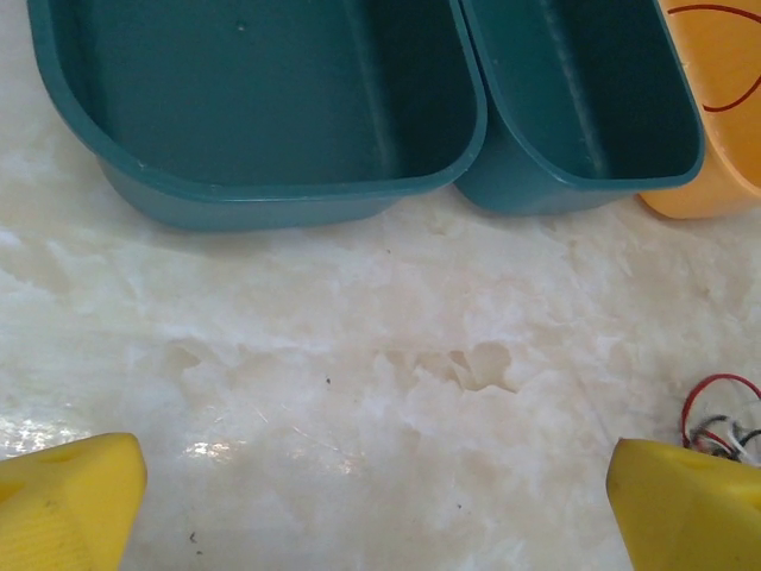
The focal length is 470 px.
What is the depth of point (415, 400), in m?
0.227
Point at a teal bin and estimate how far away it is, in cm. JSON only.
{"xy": [228, 113], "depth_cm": 22.1}
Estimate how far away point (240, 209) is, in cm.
16.3
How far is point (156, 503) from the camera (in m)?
0.172
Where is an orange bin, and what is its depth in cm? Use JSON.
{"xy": [717, 36], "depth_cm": 39.9}
